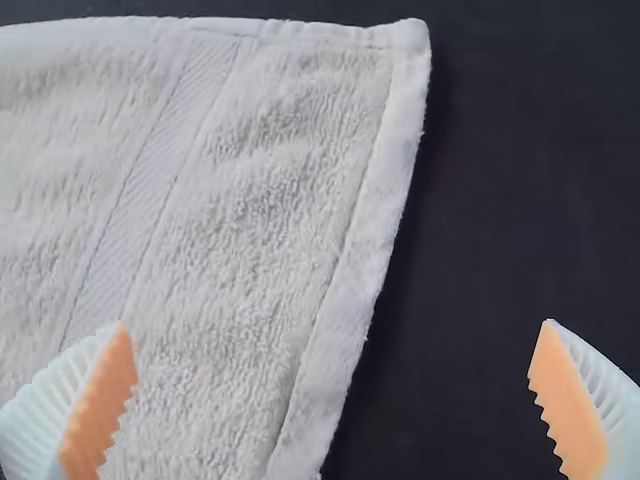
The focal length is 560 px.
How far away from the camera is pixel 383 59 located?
18.3 cm

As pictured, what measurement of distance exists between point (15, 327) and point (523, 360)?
16.2cm

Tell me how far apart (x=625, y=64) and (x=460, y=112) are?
3.38 inches

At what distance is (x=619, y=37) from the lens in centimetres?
19.1

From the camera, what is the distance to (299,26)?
19.5 cm

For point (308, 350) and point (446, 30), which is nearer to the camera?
point (308, 350)

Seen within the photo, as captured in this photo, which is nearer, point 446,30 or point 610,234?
point 610,234

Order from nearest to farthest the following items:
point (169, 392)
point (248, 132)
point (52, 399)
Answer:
point (52, 399) → point (169, 392) → point (248, 132)

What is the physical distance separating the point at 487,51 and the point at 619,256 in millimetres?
91

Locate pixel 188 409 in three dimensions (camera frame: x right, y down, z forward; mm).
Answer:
(-39, 44, 145)

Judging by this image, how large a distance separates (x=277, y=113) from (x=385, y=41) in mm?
49

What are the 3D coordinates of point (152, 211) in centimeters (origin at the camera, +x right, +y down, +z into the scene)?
(-5.6, -1.3, 16.9)

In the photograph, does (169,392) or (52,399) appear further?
(169,392)

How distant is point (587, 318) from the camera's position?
0.491 feet

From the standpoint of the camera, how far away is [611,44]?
189 millimetres

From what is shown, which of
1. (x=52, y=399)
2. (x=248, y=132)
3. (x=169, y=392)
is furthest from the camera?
(x=248, y=132)

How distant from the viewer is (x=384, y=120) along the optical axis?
173 millimetres

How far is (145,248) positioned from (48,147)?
0.067 m

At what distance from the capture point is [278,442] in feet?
0.458

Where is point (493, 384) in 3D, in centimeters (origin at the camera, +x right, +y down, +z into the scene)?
(4.7, 3.7, 14.5)

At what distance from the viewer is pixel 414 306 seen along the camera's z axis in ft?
0.509

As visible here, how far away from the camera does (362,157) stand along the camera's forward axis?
0.170 metres

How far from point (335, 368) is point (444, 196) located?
6.3 centimetres
